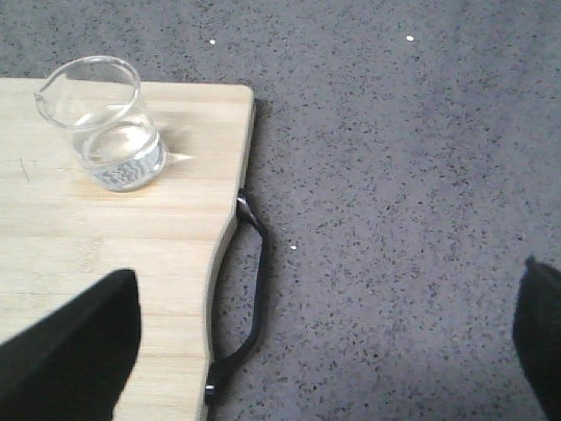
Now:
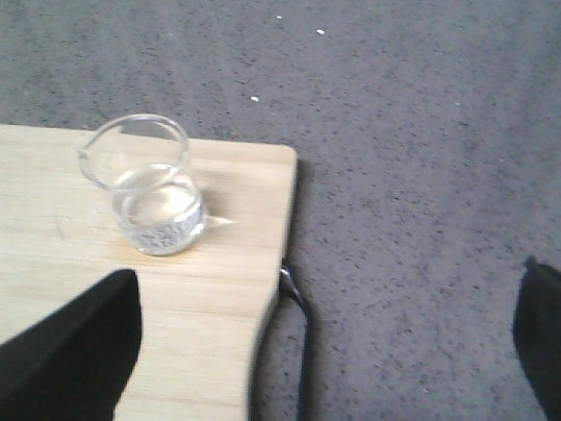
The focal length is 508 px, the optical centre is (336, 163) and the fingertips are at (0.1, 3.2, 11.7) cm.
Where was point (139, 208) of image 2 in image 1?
[99, 148]
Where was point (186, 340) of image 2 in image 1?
[151, 263]
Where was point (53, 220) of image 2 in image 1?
[19, 164]
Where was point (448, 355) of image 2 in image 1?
[391, 262]
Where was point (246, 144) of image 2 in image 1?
[204, 85]
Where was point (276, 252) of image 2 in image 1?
[234, 183]
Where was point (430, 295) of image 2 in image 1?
[378, 212]
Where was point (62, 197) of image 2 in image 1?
[27, 142]
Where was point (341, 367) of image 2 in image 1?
[295, 277]
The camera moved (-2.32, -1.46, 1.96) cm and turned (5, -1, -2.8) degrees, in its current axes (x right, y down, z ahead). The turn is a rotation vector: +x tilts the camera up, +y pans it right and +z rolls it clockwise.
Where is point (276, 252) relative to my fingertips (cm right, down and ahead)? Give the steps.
Match in image 1: (234, 183)
Lens distortion: small
With the camera's turn undone = (234, 183) rotated by (-5, 1, 2.8) degrees = (241, 223)
Parallax in x = 241 − 276 = -35 px
Pixels from centre = 241 − 336 = -95 px
Depth = (focal length × move right − pixels from centre × move ahead) ÷ parallax = (508 × (-2.32) − (-95) × 1.96) ÷ (-35) = (-1178.56 − (-186.2)) ÷ (-35) = -992.36 ÷ (-35) = 28.4 cm
Right of the camera = (x − centre x) × depth ÷ focal length = (276 − 336) × 28.4 ÷ 508 = -3.4 cm
Down from the camera = (y − centre y) × depth ÷ focal length = (252 − 163) × 28.4 ÷ 508 = 5.0 cm
From the fingertips = (right, down, depth) − fingertips = (-3.4, 5.0, 28.4) − (0.1, 3.2, 11.7) = (-3.5, 1.8, 16.7) cm
Would the fingertips close on that exact spot? no
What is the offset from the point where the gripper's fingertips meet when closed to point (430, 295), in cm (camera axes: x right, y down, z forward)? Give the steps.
Match in image 1: (378, 212)
Lens distortion: small
With the camera's turn undone = (378, 212) rotated by (-5, 1, 2.8) degrees = (384, 260)
Parallax in x = 384 − 430 = -46 px
Pixels from centre = 384 − 336 = 48 px
Depth = (focal length × move right − pixels from centre × move ahead) ÷ parallax = (508 × (-2.32) − 48 × 1.96) ÷ (-46) = (-1178.56 − 94.08) ÷ (-46) = -1272.64 ÷ (-46) = 27.7 cm
Right of the camera = (x − centre x) × depth ÷ focal length = (430 − 336) × 27.7 ÷ 508 = 5.1 cm
Down from the camera = (y − centre y) × depth ÷ focal length = (295 − 163) × 27.7 ÷ 508 = 7.2 cm
From the fingertips = (right, down, depth) − fingertips = (5.1, 7.2, 27.7) − (0.1, 3.2, 11.7) = (5.0, 4.0, 16.0) cm
Would the fingertips close on that exact spot? no
